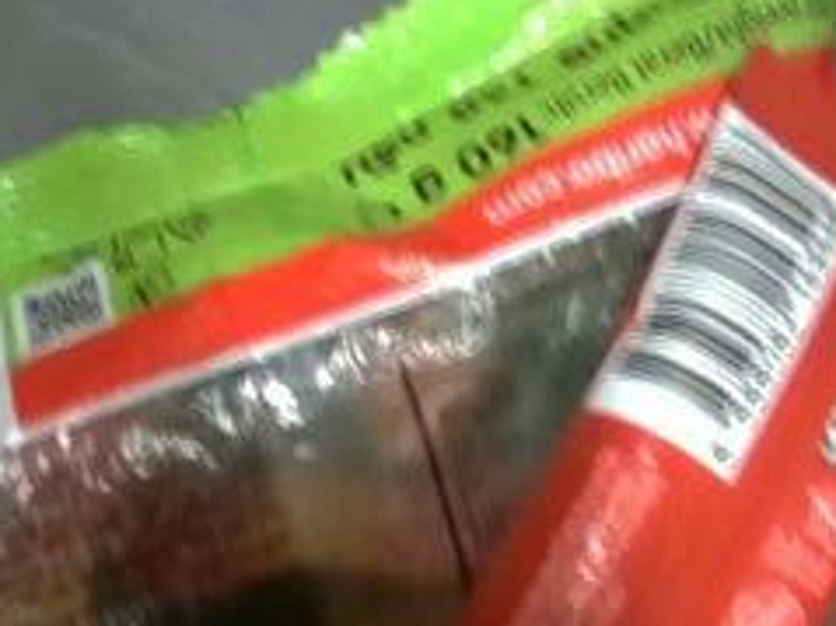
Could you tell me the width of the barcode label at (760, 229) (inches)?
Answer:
0.6
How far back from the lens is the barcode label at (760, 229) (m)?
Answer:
0.104
